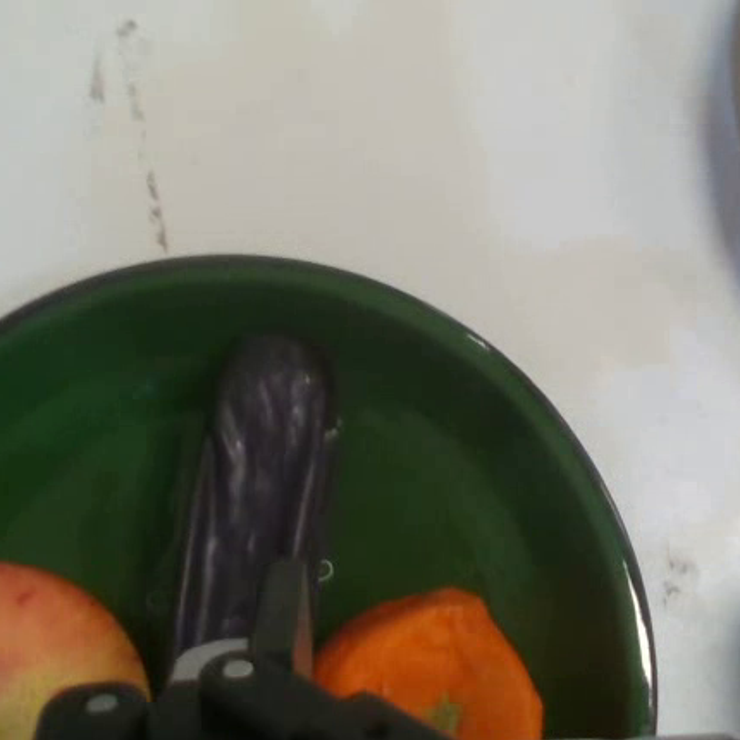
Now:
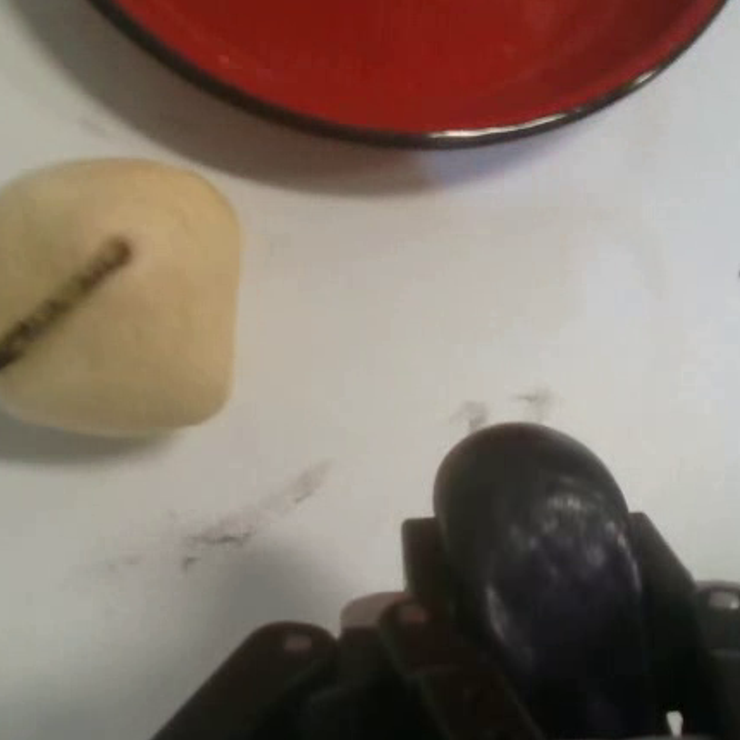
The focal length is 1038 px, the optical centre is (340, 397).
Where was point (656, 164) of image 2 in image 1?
out of view
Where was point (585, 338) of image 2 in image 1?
out of view
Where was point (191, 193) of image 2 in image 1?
out of view
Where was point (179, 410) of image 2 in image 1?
out of view
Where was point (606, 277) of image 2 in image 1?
out of view
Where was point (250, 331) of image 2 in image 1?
out of view
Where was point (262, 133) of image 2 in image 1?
out of view
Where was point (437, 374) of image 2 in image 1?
out of view
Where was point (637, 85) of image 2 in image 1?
out of view
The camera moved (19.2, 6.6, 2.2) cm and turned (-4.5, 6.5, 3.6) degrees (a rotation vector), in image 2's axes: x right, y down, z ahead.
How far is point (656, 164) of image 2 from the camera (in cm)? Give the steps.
Match in image 1: out of view, so can't triangulate
Depth: about 33.8 cm
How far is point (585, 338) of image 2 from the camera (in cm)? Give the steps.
Match in image 1: out of view, so can't triangulate
Depth: about 32.3 cm
